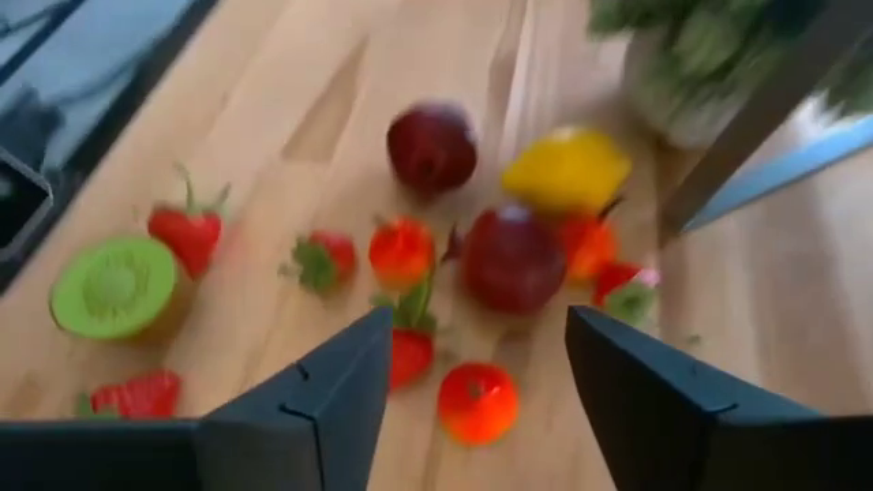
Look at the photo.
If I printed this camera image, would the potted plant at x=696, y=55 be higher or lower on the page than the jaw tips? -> The potted plant at x=696, y=55 is higher in the camera image.
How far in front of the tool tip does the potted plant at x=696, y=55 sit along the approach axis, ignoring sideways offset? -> To be level with the potted plant at x=696, y=55, the gripper must still advance 8.9 centimetres.
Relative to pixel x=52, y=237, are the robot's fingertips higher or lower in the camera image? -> In the camera image, the robot's fingertips appear lower than pixel x=52, y=237.
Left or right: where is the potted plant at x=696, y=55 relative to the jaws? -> Horizontally, the potted plant at x=696, y=55 is offset from the gripper to the right.
